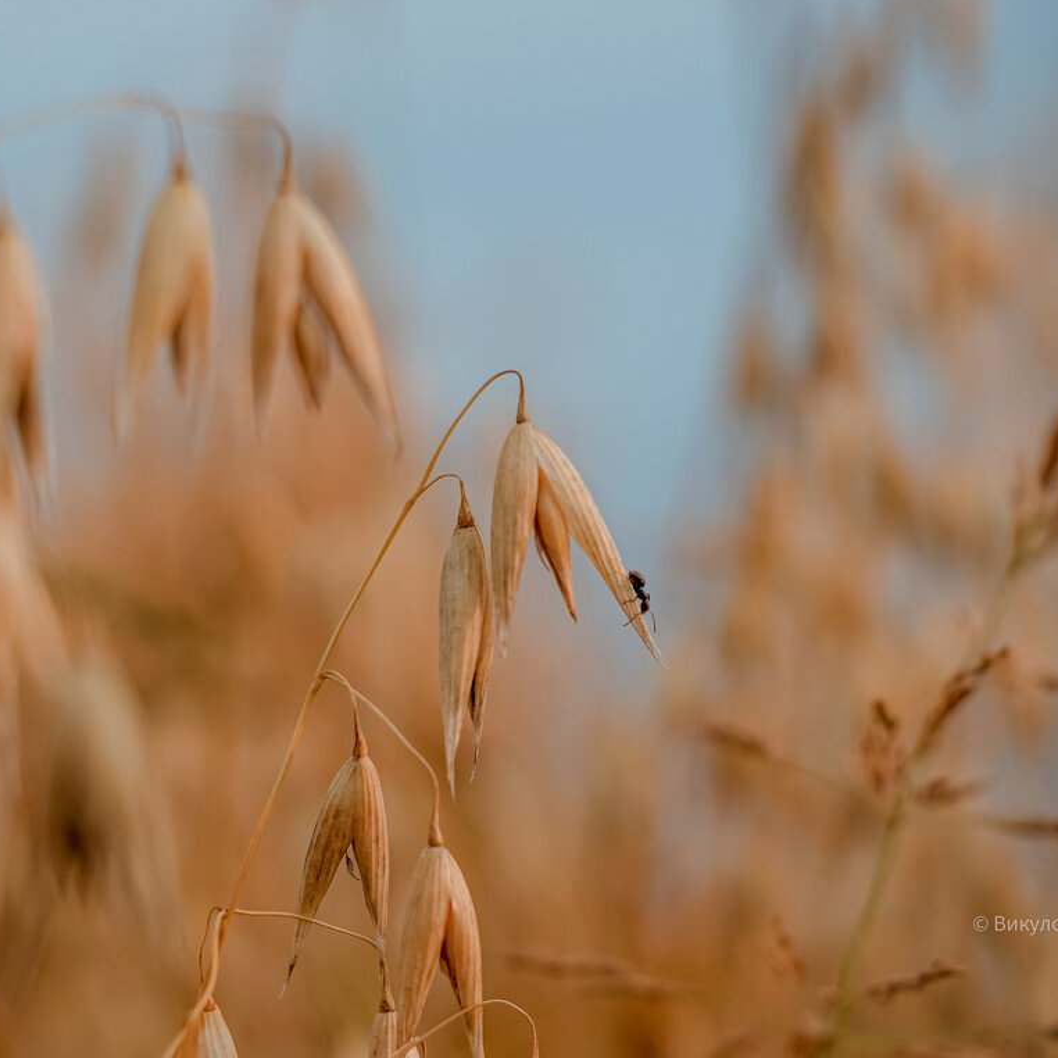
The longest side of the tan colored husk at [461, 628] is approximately 24 mm.
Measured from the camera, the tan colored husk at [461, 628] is 125 mm away.
